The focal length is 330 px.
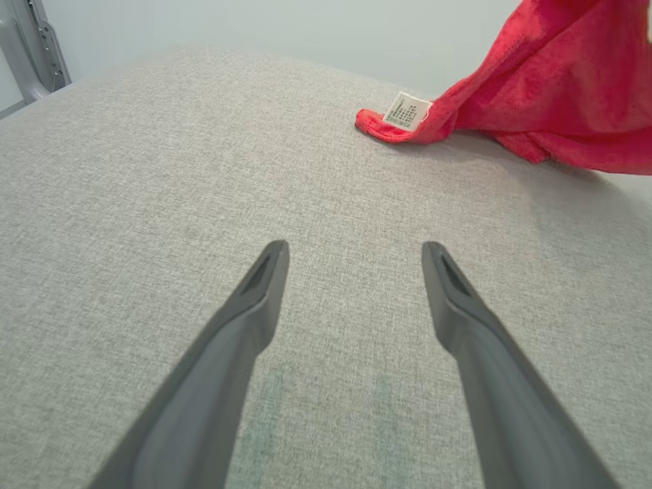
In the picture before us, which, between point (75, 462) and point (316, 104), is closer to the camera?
point (75, 462)

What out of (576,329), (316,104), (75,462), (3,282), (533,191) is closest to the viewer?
(75,462)

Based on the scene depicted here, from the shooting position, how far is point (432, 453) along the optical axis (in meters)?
0.14

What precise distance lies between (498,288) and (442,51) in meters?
0.59

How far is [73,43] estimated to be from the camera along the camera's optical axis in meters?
0.73

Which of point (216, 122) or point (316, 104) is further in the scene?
point (316, 104)

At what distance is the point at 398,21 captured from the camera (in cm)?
58.5

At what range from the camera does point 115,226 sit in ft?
0.60

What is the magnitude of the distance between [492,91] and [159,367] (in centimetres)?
28.8

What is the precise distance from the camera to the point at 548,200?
249mm

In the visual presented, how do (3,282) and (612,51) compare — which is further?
(612,51)

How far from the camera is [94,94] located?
28.2 cm

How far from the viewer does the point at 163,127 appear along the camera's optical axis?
0.25 metres

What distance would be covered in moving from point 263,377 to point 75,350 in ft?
0.26

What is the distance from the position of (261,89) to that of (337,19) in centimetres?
40.5

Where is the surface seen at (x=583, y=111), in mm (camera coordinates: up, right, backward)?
(100, 193, -228)

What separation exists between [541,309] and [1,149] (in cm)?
35.4

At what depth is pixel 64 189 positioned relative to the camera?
0.643 ft

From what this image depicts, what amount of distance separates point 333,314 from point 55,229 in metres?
0.15

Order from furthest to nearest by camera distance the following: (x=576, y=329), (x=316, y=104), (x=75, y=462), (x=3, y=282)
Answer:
(x=316, y=104) > (x=576, y=329) > (x=3, y=282) > (x=75, y=462)

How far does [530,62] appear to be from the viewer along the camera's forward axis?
0.731ft

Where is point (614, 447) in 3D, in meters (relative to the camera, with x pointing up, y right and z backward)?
(-0.095, 0.135, -0.143)

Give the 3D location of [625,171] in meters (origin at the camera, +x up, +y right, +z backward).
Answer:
(0.058, 0.238, -0.240)
